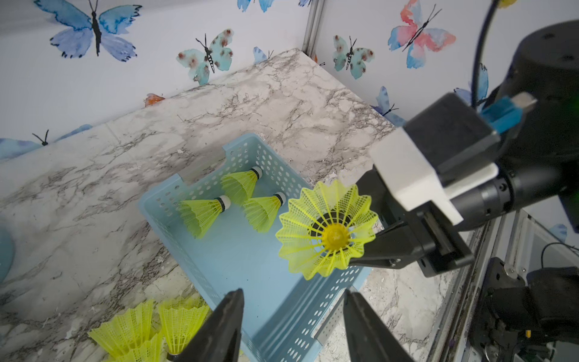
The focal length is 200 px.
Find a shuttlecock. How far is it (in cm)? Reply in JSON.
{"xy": [260, 207], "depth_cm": 36.9}
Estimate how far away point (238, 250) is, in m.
0.352
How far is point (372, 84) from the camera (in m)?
0.656
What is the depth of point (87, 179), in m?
0.361
